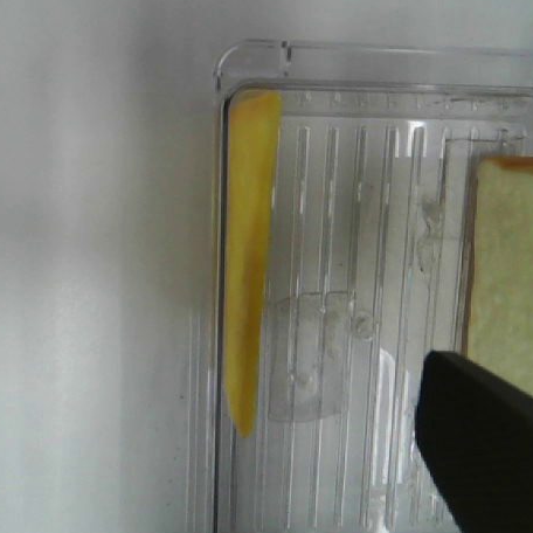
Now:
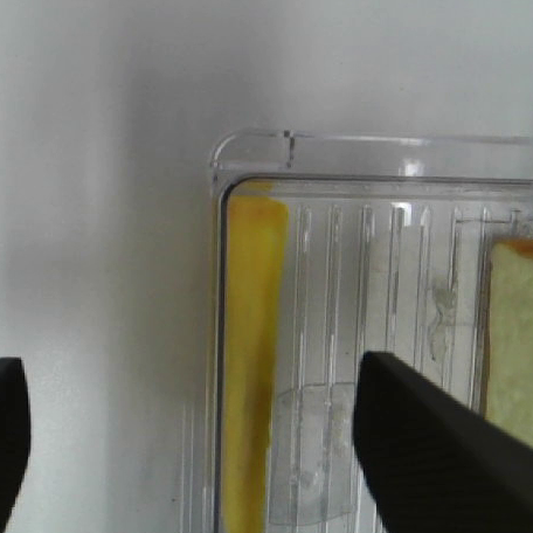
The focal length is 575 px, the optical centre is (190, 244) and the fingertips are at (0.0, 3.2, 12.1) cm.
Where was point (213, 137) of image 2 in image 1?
[217, 52]
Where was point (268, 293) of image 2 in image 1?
[263, 183]
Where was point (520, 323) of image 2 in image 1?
[501, 232]
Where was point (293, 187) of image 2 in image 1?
[293, 104]
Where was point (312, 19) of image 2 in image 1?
out of view
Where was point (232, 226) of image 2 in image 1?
[232, 122]
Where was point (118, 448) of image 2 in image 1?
[132, 349]
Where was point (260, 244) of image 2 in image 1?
[256, 136]
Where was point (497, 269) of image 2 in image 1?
[482, 183]
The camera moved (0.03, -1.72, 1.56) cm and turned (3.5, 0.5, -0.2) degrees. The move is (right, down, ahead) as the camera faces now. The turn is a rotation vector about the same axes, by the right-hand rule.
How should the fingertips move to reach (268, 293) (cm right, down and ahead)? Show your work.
In image 1: (263, 183)
Lens distortion: small
Corrected for the turn = (263, 183) rotated by (-3.5, -0.5, 0.2) degrees = (258, 219)
Parallax in y = 219 - 293 = -74 px
Pixels from centre = 219 - 244 = -25 px
Depth = (focal length × move down - pixels from centre × move ahead) / parallax = (575 × (-1.72) - (-25) × 1.56) / (-74) = (-989 - (-39)) / (-74) = -950 / (-74) = 12.8 cm
Right of the camera = (x - centre x) × depth / focal length = (268 - 190) × 12.8 / 575 = 1.7 cm
Down from the camera = (y - centre y) × depth / focal length = (293 - 244) × 12.8 / 575 = 1.1 cm
Offset = (right, down, depth) - fingertips = (1.7, 1.1, 12.8) - (0.0, 3.2, 12.1) = (1.7, -2.1, 0.7) cm
Between the fingers? maybe
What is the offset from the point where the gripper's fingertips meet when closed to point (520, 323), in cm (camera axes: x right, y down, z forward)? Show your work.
In image 1: (501, 232)
Lens distortion: small
Corrected for the turn = (501, 232) rotated by (-3.5, -0.5, 0.2) degrees = (495, 268)
Parallax in y = 268 - 323 = -55 px
Pixels from centre = 268 - 244 = 24 px
Depth = (focal length × move down - pixels from centre × move ahead) / parallax = (575 × (-1.72) - 24 × 1.56) / (-55) = (-989 - 37.44) / (-55) = -1026.44 / (-55) = 18.7 cm
Right of the camera = (x - centre x) × depth / focal length = (520 - 190) × 18.7 / 575 = 10.7 cm
Down from the camera = (y - centre y) × depth / focal length = (323 - 244) × 18.7 / 575 = 2.6 cm
Offset = (right, down, depth) - fingertips = (10.7, 2.6, 18.7) - (0.0, 3.2, 12.1) = (10.7, -0.6, 6.6) cm
Between the fingers? no
